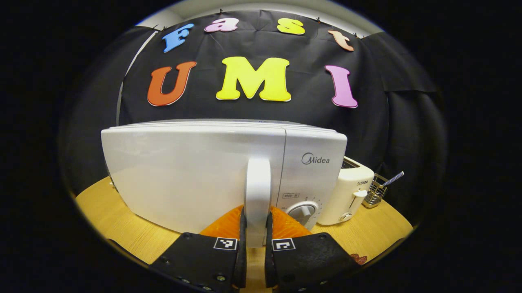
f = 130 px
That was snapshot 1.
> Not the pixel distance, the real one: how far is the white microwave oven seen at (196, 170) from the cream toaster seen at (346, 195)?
around 26.4 centimeters
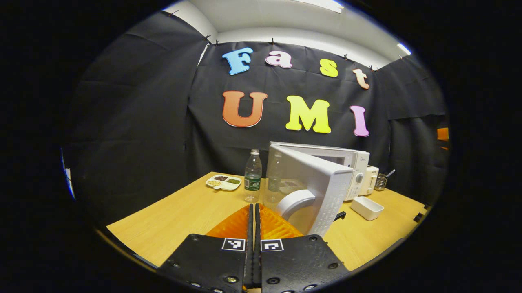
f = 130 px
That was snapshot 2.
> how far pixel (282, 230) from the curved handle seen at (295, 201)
around 4.8 centimeters
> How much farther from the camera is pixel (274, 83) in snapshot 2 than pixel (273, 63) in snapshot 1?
36.3 centimeters
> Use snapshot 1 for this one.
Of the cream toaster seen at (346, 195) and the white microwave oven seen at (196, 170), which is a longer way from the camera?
the cream toaster
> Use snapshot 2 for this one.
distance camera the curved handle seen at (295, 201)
around 12.8 centimeters
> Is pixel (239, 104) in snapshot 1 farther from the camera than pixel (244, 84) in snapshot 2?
nope
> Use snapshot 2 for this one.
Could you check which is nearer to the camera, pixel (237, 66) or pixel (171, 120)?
pixel (171, 120)
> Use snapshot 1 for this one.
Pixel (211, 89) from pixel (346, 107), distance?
around 69.3 centimeters
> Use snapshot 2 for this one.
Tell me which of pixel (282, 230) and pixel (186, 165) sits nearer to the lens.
pixel (282, 230)
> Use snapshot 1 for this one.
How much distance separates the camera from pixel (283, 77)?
around 53.9 centimeters
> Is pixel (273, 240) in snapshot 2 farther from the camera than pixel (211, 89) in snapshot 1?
nope
